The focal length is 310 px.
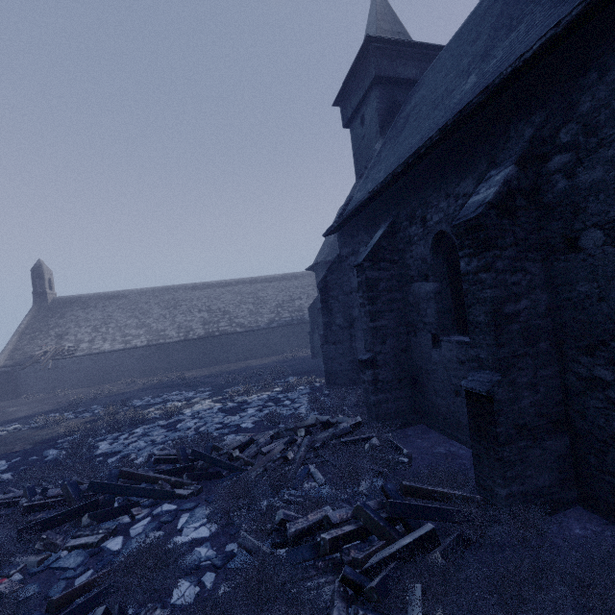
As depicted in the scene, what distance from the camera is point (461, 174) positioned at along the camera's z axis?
661cm

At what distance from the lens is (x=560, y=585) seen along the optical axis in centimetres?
349

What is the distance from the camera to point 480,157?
6090 mm

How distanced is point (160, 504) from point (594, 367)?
853cm

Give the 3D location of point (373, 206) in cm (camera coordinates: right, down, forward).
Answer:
(224, -346, 1048)

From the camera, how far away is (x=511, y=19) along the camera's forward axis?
6.44 metres

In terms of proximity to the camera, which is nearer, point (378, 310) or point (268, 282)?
point (378, 310)

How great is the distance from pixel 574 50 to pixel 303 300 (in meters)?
31.1

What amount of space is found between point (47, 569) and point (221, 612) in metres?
3.83

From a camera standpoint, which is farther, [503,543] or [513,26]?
[513,26]

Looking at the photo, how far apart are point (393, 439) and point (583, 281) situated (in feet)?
17.3

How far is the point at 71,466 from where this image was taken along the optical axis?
27.6ft

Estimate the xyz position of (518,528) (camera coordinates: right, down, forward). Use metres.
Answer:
(3.23, 3.38, 4.71)

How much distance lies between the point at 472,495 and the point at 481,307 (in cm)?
318

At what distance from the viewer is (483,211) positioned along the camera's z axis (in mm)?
4945

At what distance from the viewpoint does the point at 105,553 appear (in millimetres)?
5484

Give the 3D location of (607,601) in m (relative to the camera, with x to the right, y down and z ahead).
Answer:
(3.09, 3.02, 3.16)

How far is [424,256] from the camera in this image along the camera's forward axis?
8.18 m

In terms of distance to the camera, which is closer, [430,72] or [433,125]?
[433,125]

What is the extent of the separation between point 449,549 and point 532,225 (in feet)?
16.9

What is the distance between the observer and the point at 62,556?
5520 millimetres

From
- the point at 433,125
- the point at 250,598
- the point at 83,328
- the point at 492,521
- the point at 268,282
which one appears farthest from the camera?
the point at 268,282

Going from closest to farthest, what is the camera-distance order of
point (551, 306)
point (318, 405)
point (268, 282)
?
point (551, 306) < point (318, 405) < point (268, 282)
